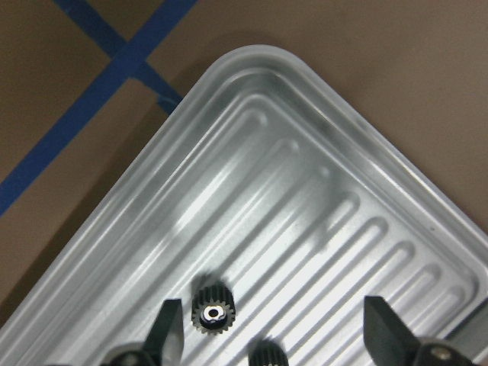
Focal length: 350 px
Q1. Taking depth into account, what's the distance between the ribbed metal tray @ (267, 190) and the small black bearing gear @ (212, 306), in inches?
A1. 2.5 inches

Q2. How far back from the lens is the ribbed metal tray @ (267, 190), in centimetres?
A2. 16.9 centimetres

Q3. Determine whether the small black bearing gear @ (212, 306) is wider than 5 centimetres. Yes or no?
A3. No

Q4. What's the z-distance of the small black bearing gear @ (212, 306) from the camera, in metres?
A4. 0.173 metres

